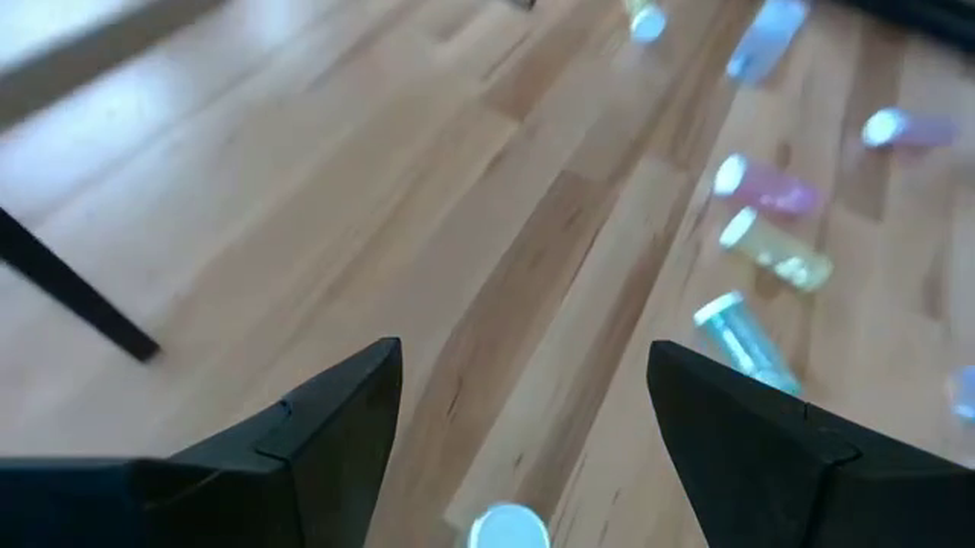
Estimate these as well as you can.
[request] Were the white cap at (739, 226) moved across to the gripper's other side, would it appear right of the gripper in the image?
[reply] no
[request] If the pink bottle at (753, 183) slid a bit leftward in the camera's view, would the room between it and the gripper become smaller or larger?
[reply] smaller
